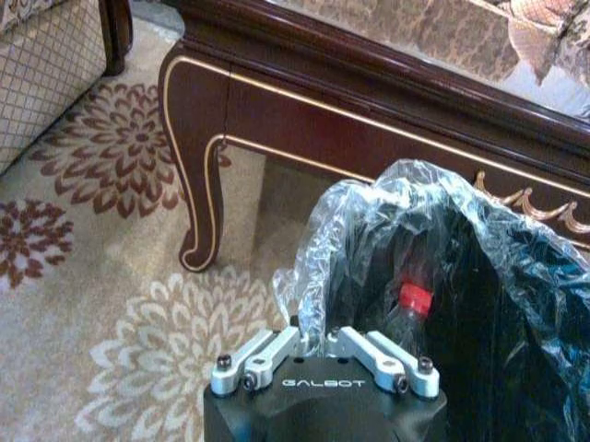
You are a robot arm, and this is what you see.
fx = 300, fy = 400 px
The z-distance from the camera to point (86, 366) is 22.6 inches.
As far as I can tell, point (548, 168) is 23.0 inches from the camera.
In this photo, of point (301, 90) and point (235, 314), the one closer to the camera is point (301, 90).
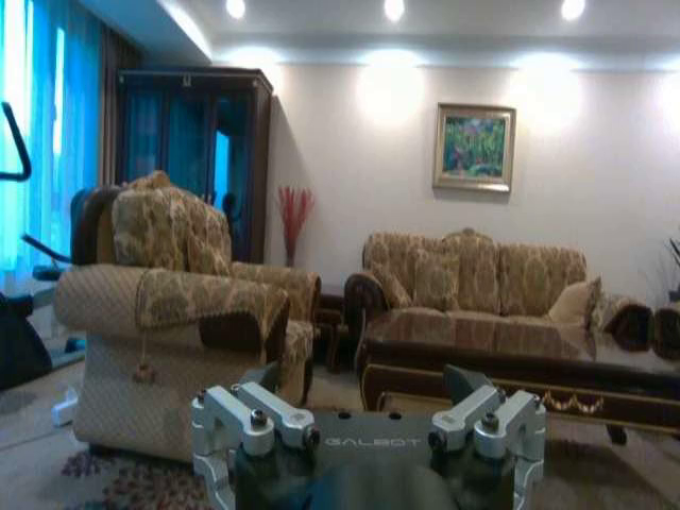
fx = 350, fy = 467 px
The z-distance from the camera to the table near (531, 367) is 59.7 inches.
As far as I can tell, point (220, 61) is 153.5 inches from the camera.
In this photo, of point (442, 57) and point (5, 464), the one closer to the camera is point (5, 464).
